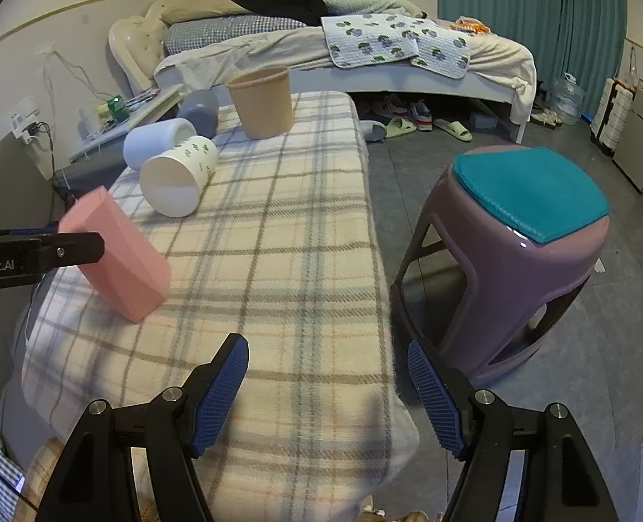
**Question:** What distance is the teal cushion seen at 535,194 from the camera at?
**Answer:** Roughly 301 mm

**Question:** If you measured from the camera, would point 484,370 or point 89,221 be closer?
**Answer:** Point 89,221

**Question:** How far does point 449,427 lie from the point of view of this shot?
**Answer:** Roughly 67 mm

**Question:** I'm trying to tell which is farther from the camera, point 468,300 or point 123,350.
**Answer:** Point 468,300

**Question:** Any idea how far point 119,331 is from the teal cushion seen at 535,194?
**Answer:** Roughly 510 mm

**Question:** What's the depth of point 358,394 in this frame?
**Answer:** Roughly 146 mm

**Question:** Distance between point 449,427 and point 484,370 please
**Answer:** Roughly 519 mm

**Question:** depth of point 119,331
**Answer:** Roughly 188 mm

